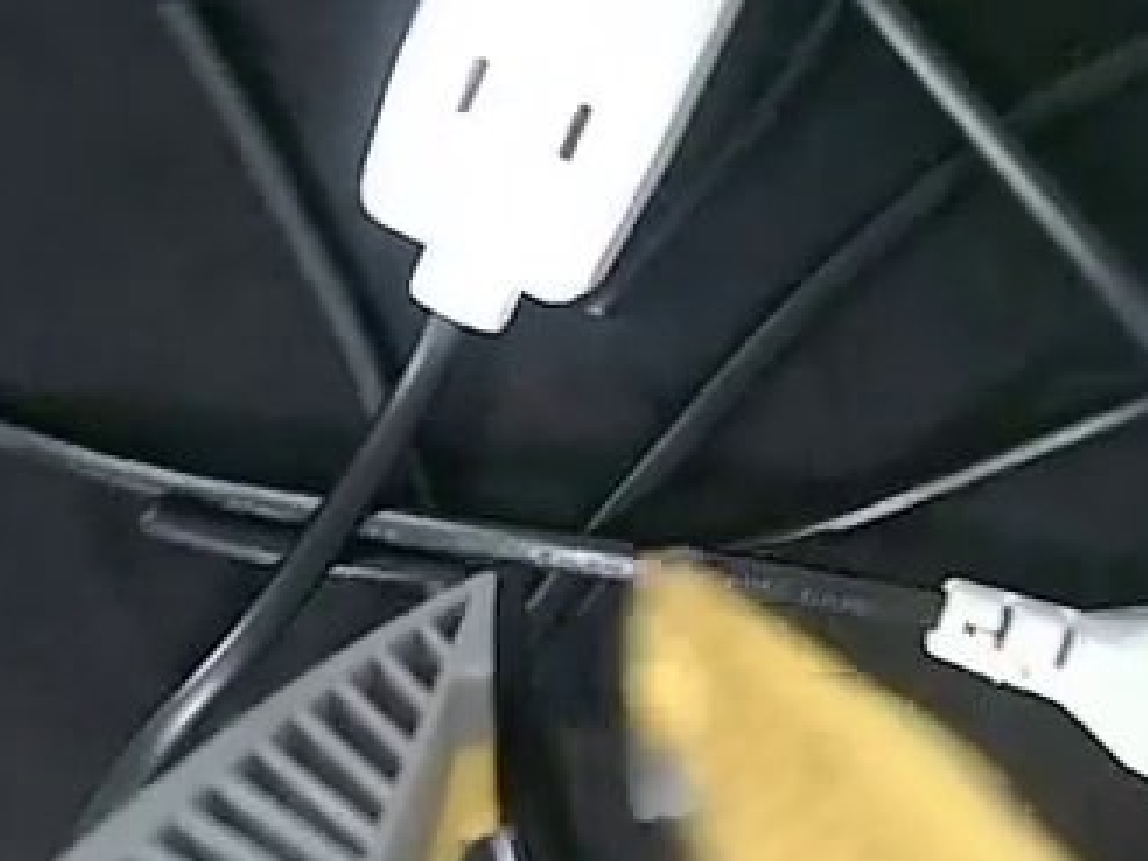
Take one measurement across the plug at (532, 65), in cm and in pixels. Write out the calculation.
Actual span ≈ 2.9 cm
Edge pixels: (417, 14), (679, 130)
Span in the image = √((679 - 417)² + (130 - 14)²) = 287 px
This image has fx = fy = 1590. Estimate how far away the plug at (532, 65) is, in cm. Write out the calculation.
Depth = focal length × actual span / span in the image = 1590 × 2.9 / 287 = 16.1 cm
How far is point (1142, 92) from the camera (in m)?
0.173
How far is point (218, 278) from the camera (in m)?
0.189
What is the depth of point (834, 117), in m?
0.177
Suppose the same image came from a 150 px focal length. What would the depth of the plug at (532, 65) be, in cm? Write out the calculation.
Depth = focal length × actual span / span in the image = 150 × 2.9 / 287 = 1.5 cm
